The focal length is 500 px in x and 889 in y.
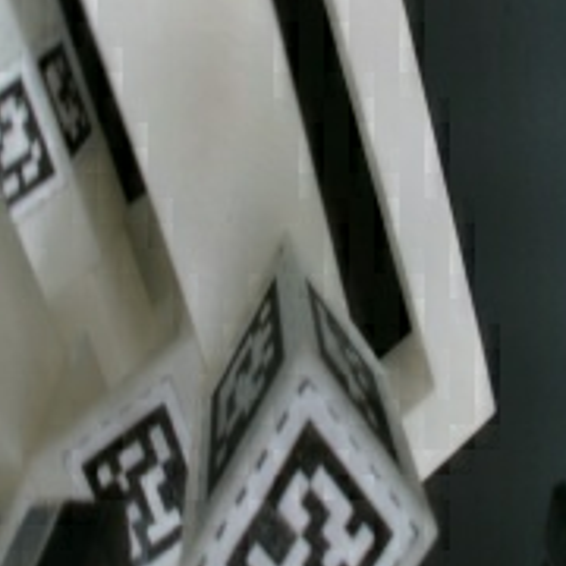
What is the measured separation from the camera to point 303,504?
0.08 meters

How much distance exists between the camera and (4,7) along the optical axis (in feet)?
0.51

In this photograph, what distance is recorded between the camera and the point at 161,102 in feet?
0.31

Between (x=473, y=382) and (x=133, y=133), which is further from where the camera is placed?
(x=473, y=382)

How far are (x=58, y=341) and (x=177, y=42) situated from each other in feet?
0.23

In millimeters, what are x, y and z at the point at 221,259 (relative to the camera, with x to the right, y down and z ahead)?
(-12, -3, 101)

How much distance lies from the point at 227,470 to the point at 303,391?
0.051ft

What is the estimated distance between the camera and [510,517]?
252 millimetres

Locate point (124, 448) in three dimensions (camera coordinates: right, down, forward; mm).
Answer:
(-34, 20, 110)

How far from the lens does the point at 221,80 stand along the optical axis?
0.305 ft

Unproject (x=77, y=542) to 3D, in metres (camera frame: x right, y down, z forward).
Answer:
(-0.029, 0.021, 0.073)

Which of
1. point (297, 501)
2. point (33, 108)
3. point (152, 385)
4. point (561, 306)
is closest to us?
point (297, 501)

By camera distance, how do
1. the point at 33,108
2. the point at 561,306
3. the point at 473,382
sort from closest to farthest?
the point at 33,108
the point at 473,382
the point at 561,306

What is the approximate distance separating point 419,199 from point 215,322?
0.330 ft

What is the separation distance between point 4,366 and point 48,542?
0.05 meters

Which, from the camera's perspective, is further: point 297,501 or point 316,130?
point 316,130

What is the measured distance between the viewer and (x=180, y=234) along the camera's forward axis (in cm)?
9.9

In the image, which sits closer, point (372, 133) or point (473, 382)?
point (372, 133)

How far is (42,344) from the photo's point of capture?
126mm

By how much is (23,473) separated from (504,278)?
7.64 inches

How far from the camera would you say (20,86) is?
159 millimetres

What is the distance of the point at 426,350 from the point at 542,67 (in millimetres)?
84

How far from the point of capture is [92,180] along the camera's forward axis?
17.9 cm
